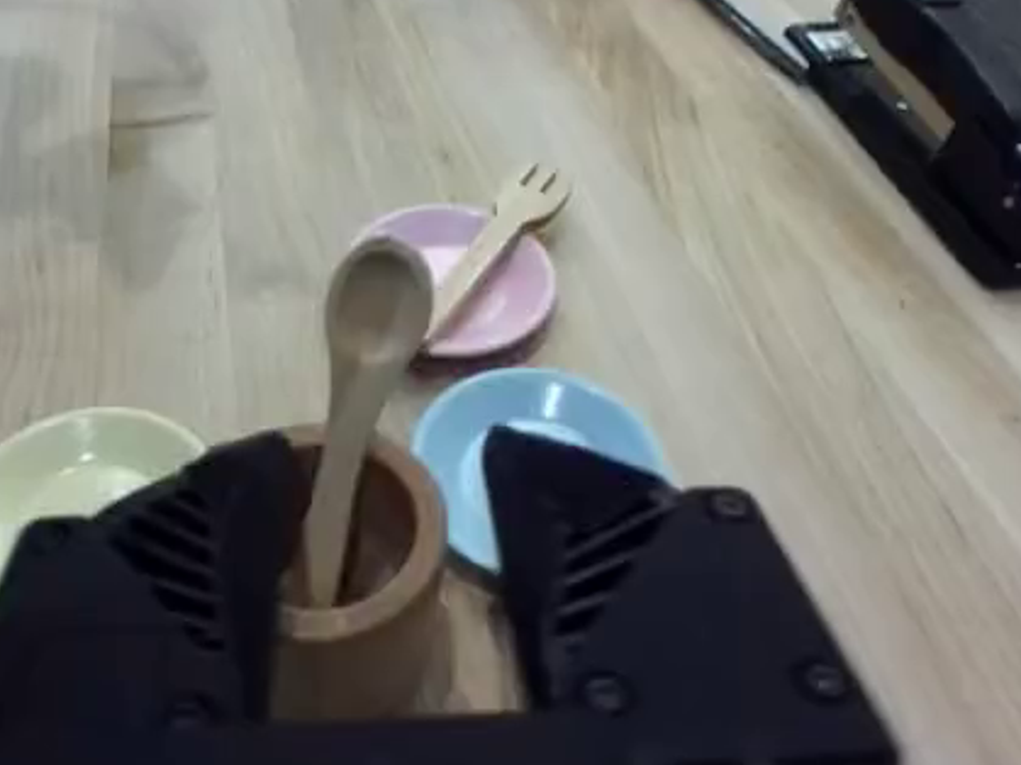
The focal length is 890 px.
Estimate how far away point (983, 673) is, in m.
0.243
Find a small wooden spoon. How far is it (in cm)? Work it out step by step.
Pixel: (378, 296)
Opposite edges: (307, 593), (395, 241)
Span in the image = √((395 − 307)² + (593 − 241)²) = 363 px
Actual span ≈ 8.7 cm
Depth = focal length × actual span ÷ span in the image = 890 × 8.7 ÷ 363 = 21.3 cm
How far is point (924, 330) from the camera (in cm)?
32.8
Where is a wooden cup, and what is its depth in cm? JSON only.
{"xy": [356, 646], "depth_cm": 19.1}
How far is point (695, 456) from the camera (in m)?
0.288
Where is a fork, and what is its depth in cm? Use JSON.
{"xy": [534, 193], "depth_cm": 34.8}
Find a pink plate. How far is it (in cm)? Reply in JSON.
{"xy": [432, 227], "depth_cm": 34.8}
